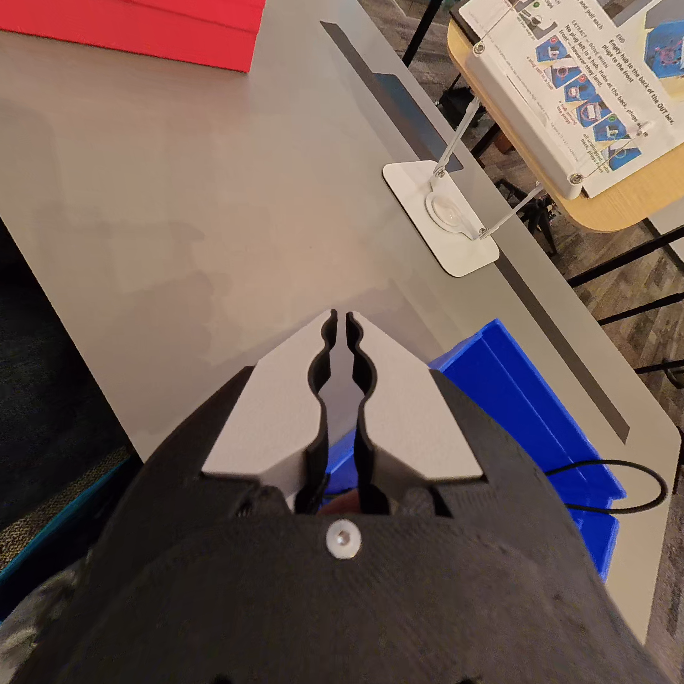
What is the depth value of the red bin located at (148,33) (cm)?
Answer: 33.8 centimeters.
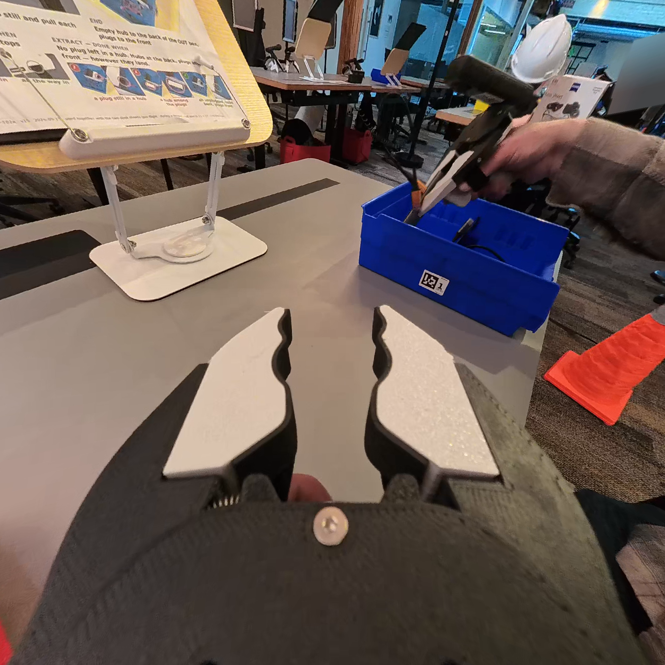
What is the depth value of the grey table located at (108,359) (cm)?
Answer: 30.1 centimeters.
